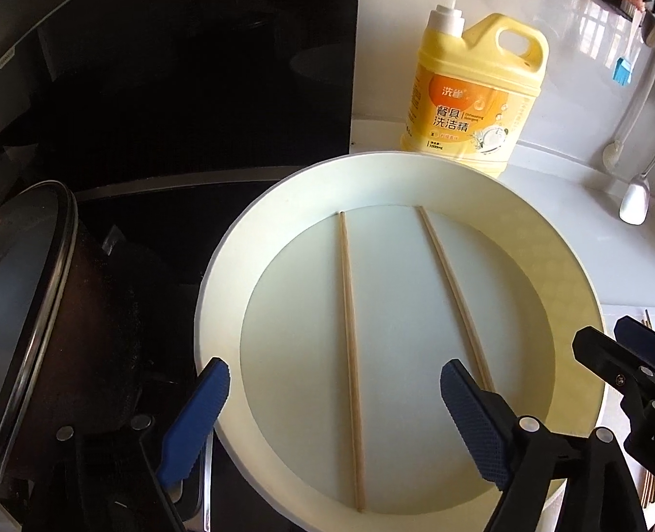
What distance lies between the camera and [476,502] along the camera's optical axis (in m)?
0.131

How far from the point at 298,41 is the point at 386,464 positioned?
0.338 meters

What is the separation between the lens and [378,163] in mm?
243

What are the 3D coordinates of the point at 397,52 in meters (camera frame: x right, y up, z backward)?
(0.080, 0.254, -0.280)

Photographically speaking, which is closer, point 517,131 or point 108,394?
point 108,394

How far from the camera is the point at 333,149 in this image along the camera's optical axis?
12.36 inches

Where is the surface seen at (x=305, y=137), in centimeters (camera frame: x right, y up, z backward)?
(-2.5, 13.9, -30.1)

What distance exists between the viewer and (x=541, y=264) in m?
0.217

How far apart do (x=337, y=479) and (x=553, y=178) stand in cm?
51.0

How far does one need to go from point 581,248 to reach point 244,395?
42.2 cm

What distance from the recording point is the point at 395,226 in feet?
0.863

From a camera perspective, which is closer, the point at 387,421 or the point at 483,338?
the point at 387,421

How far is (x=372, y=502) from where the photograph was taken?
0.142 meters

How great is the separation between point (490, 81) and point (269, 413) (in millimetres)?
340

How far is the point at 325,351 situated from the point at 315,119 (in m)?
0.228

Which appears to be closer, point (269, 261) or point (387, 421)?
point (387, 421)

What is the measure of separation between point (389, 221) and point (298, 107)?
148 mm

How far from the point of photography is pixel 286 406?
180mm

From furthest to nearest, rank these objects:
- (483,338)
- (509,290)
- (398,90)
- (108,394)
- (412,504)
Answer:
1. (398,90)
2. (509,290)
3. (483,338)
4. (412,504)
5. (108,394)

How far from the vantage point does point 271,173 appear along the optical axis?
335 mm

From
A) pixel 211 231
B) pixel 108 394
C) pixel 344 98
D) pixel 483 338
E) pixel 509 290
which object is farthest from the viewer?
pixel 211 231

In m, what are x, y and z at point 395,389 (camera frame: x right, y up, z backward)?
(0.046, -0.083, -0.186)

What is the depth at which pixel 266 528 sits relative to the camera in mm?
148
